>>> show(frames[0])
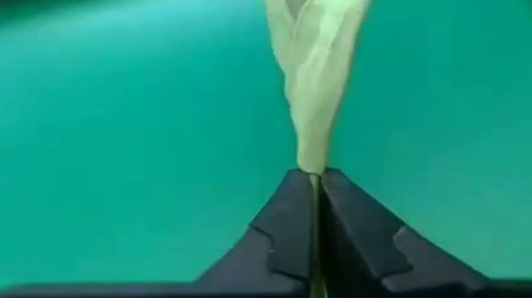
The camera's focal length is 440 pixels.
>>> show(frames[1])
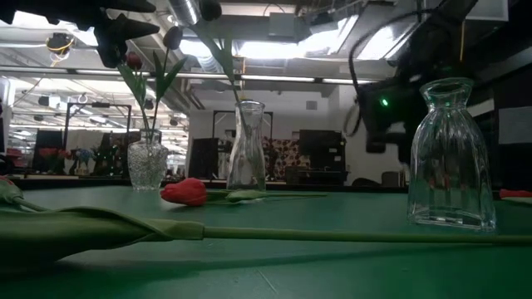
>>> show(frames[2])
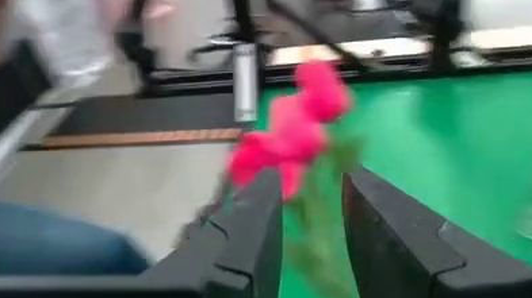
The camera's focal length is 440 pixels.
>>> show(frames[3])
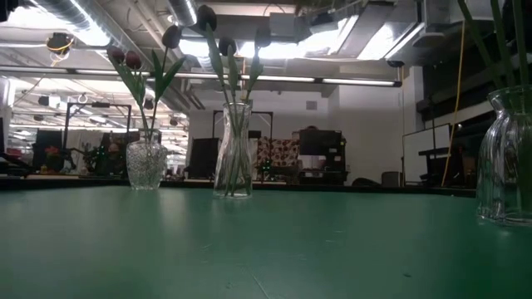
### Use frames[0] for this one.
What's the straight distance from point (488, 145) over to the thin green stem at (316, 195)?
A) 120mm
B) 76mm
A

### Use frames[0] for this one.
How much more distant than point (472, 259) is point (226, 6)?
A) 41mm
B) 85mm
B

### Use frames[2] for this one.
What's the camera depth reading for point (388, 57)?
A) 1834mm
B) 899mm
B

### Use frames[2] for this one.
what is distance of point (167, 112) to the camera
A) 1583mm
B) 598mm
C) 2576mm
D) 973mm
C

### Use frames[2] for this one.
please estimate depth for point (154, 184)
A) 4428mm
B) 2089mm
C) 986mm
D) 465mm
B

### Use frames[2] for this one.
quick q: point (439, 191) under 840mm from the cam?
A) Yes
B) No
A

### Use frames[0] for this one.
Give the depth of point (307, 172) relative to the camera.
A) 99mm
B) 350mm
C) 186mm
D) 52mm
A

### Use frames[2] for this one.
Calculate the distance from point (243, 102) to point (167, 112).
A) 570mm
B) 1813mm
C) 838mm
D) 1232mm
B

